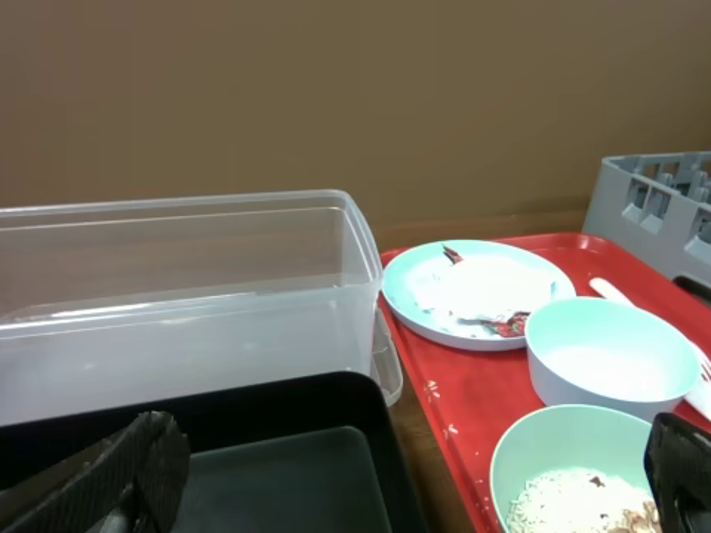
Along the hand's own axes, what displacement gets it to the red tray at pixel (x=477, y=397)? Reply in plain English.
Shift 4.5 centimeters to the right, 17.1 centimeters down and 20.7 centimeters forward.
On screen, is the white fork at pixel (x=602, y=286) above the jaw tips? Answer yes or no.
Yes.
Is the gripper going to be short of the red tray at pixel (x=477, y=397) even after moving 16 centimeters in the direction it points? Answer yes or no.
Yes
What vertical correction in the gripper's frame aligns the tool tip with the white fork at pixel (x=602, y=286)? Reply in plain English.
It's 16.2 centimeters down.
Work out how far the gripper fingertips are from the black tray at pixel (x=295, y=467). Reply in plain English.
23.5 centimeters.
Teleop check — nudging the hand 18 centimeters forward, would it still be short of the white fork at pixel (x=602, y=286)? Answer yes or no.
Yes
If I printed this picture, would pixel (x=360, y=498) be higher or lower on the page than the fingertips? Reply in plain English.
In the picture, pixel (x=360, y=498) appears lower than the fingertips.
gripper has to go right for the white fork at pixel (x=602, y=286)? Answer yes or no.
Yes
